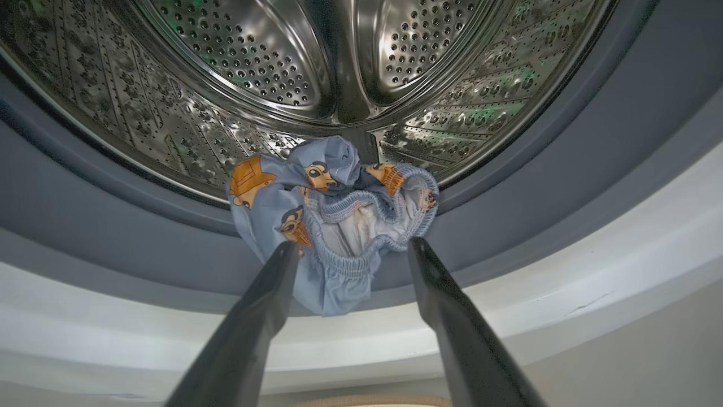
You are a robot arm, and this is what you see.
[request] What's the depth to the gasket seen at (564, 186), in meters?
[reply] About 0.14 metres from the camera.
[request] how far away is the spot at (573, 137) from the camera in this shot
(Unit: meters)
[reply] Close to 0.14 metres.
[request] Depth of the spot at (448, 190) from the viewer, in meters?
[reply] It's roughly 0.20 metres from the lens.
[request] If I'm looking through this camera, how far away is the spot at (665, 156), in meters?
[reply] Its depth is about 0.10 metres.
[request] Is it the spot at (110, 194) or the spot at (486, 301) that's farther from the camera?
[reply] The spot at (486, 301) is farther.
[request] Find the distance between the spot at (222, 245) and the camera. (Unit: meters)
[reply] I'd say 0.18 metres.
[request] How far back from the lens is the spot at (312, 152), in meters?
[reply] Estimated at 0.21 metres.
